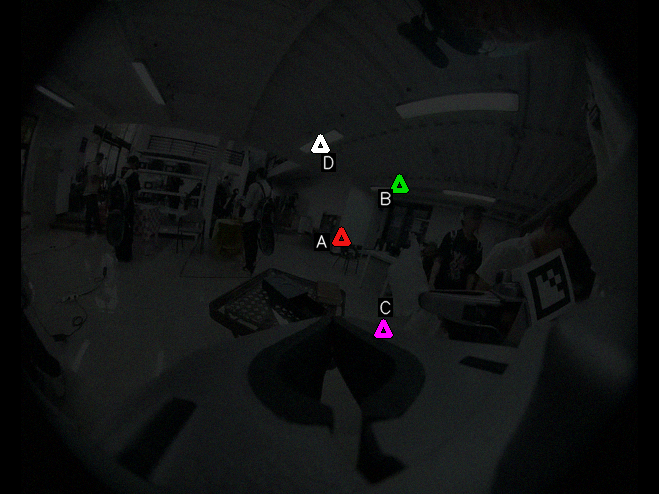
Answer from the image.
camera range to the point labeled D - 2.36 m
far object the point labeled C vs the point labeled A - The point labeled A
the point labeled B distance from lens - 3.94 m
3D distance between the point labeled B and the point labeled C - 4.77 m
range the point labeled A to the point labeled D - 2.88 m
